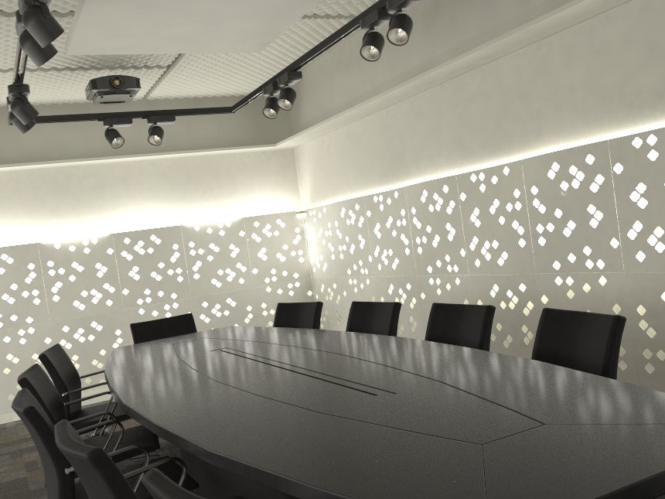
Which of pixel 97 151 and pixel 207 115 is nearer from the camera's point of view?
pixel 97 151

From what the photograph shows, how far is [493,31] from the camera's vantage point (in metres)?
4.08

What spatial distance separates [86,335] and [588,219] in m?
4.02

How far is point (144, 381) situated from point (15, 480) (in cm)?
168

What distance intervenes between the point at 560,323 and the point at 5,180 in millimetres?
4683

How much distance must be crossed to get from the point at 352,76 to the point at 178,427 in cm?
412

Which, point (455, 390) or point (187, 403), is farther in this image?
point (187, 403)

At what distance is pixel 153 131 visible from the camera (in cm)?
442

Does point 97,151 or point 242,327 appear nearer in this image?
point 242,327

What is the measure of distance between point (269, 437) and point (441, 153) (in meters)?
3.27

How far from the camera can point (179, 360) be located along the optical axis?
3.21m

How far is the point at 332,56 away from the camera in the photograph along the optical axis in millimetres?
5788

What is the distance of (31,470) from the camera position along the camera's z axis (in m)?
4.00

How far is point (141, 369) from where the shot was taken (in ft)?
10.1

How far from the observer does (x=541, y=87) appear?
3813 mm

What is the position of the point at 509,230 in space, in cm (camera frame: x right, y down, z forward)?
(104, -11, 408)

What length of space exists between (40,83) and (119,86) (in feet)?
2.50

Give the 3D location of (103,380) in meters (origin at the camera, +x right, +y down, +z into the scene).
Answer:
(-1.97, 1.12, 5.80)

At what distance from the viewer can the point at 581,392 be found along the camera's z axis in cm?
176

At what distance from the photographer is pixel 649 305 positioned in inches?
130

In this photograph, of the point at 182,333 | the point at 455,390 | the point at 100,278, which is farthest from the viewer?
the point at 100,278

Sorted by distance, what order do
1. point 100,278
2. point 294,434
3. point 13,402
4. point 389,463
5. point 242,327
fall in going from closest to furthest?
point 389,463 < point 294,434 < point 13,402 < point 242,327 < point 100,278

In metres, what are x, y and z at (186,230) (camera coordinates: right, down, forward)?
(-1.29, -0.17, 6.05)
